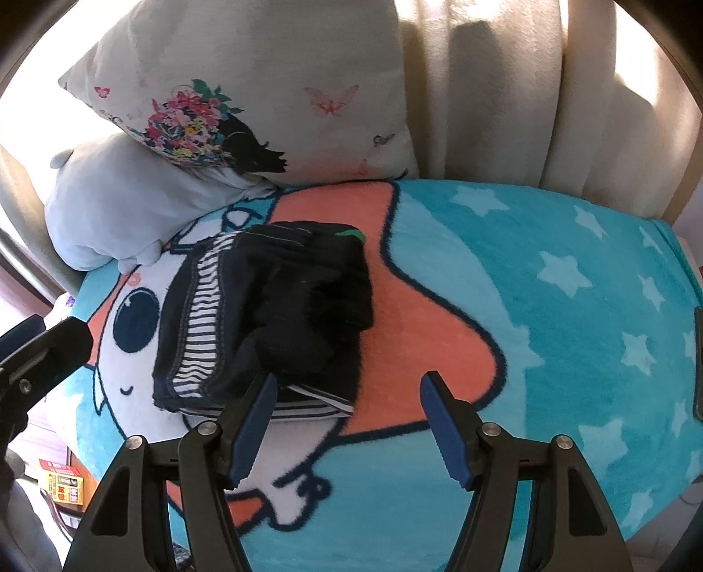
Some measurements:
depth of the spot at pixel <498, 182> ... 11 in
lens-to-spot at pixel <400, 130> distance ... 9 in
the spot at pixel <215, 323> range from camera ... 6 in
camera range to the spot at pixel <570, 254> ... 8 in
